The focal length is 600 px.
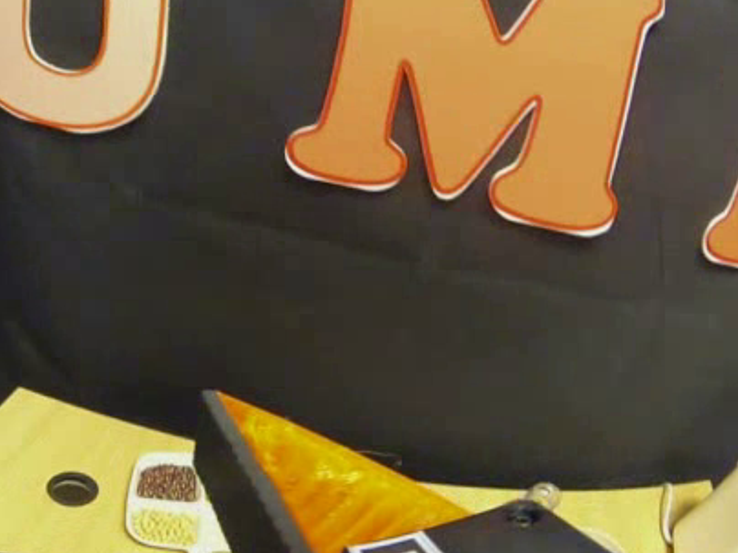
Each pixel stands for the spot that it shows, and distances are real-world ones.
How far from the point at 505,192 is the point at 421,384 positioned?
0.27 m

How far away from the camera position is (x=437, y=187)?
600 millimetres

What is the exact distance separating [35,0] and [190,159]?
0.950 feet

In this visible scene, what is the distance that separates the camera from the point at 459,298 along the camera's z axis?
2.162 feet

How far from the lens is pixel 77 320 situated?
715mm

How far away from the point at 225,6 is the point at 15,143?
342mm

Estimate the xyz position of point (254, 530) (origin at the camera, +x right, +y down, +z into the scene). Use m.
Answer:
(-0.017, 0.061, 0.115)

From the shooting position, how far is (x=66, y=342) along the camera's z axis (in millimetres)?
738

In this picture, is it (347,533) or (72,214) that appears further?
(72,214)

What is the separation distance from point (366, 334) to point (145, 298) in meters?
0.28

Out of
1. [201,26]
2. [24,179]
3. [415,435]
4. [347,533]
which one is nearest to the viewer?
[347,533]

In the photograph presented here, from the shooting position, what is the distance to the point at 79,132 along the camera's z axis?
1.952 feet

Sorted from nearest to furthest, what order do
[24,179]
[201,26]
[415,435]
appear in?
1. [201,26]
2. [24,179]
3. [415,435]

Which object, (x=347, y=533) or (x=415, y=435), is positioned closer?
(x=347, y=533)

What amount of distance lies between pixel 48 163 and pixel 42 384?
423mm

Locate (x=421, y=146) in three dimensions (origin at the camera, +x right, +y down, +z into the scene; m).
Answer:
(0.058, -0.139, 0.582)

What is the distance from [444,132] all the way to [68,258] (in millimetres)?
491

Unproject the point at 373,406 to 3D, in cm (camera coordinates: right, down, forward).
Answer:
(1.9, 18.1, 73.4)

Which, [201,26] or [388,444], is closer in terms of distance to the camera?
[201,26]

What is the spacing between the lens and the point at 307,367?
0.71 m

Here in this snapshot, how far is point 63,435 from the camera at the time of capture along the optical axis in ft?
2.13

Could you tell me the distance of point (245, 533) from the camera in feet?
0.39

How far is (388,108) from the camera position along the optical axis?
565 millimetres
